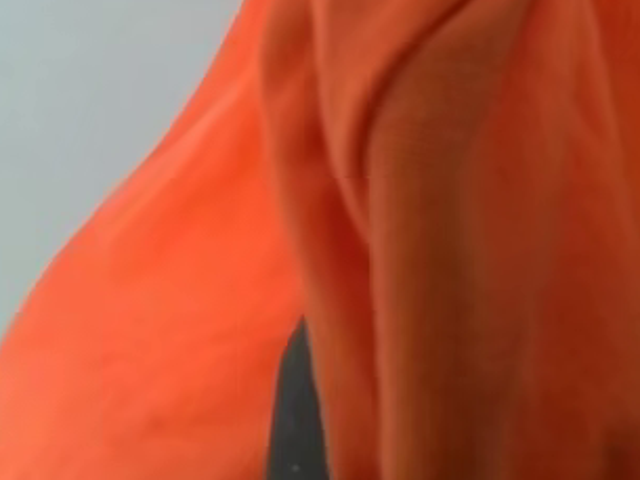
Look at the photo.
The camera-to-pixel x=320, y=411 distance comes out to seventy-three millimetres.
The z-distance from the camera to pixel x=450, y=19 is sixty-six millimetres.
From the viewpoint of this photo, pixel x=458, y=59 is sixty-five millimetres away.
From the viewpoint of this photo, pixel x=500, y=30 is sixty-seven millimetres away.
